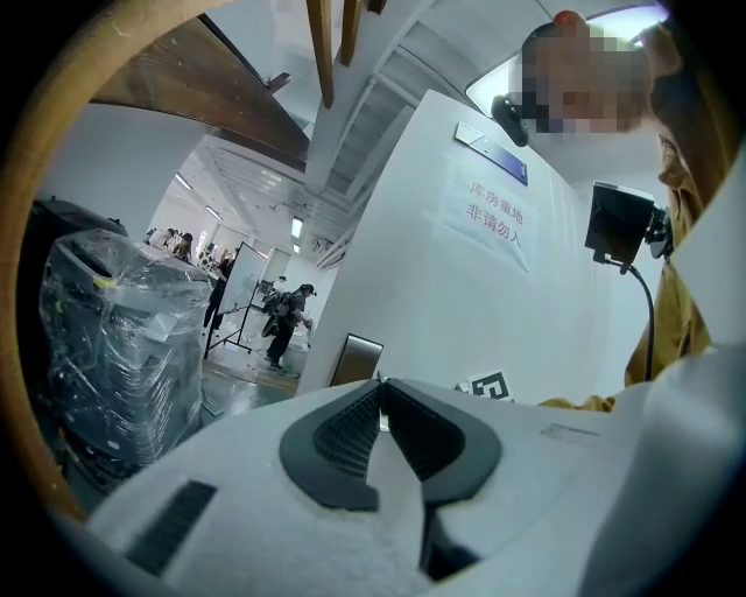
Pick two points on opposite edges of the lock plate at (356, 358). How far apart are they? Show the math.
Physical size ≈ 7.0 cm
Opposite edges: (339, 358), (375, 371)
Size in the image = √((375 − 339)² + (371 − 358)²) = 38 px
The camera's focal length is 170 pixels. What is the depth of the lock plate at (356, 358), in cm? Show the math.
Depth = focal length × physical size ÷ size in the image = 170 × 7.0 ÷ 38 = 31.3 cm
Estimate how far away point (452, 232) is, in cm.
35.2
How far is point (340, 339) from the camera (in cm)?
31.3
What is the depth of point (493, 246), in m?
0.364
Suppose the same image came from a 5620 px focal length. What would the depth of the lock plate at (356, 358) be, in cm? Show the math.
Depth = focal length × physical size ÷ size in the image = 5620 × 7.0 ÷ 38 = 1035.3 cm
